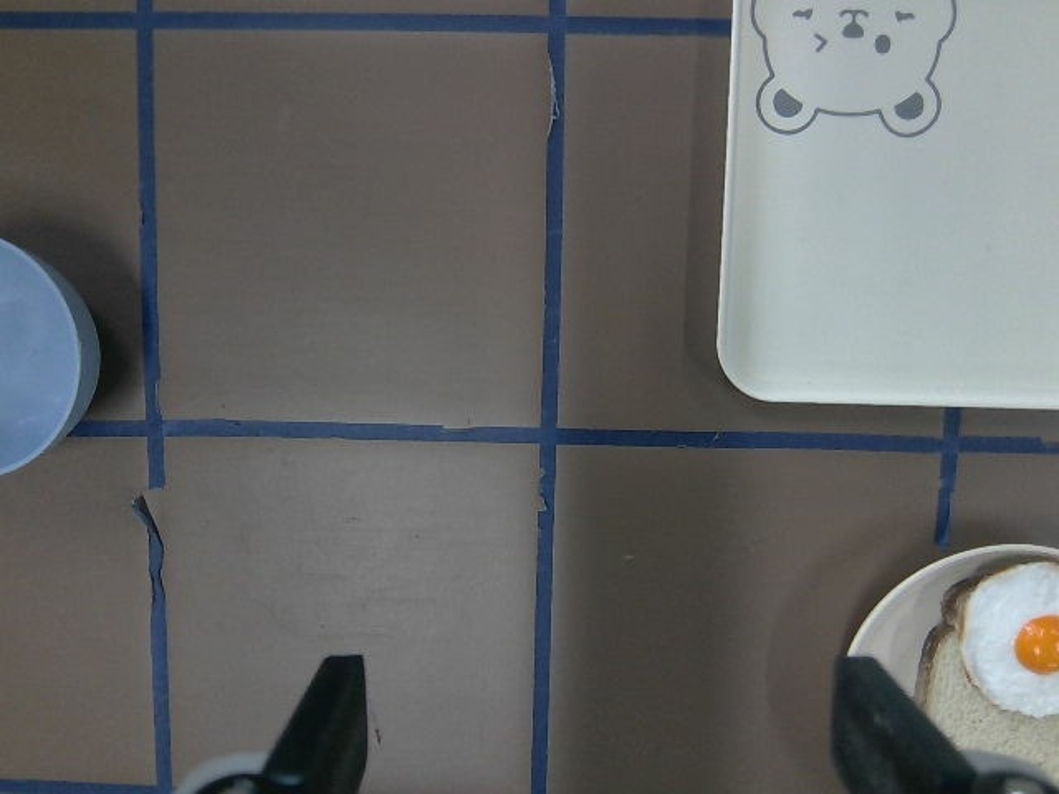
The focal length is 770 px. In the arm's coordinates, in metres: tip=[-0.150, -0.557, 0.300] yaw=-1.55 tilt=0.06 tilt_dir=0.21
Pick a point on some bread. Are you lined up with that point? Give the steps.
Bread: pixel (957, 707)
Going straight down, the gripper lands at: (565, 467)
Error right in the picture ≈ 0.233 m
Error up in the picture ≈ -0.150 m
Picture right, in the arm's axes = (cos(yaw), sin(yaw)) = (cos(-1.55), sin(-1.55)) = (0.021, -1.000)
Picture up, in the arm's axes = (-sin(yaw), cos(yaw)) = (1.000, 0.021)
Move = error right · picture right + error up · picture up = 0.233 · (0.021, -1.000) + (-0.150) · (1.000, 0.021) = (-0.145, -0.236) m
Goal = tip + move = (-0.150, -0.557) + (-0.145, -0.236) = (-0.295, -0.793) m
Length of the move = √((-0.145)² + (-0.236)²) = 0.277 m
Lined up (within 0.02 m)? 0.277 ≥ 0.02, so no
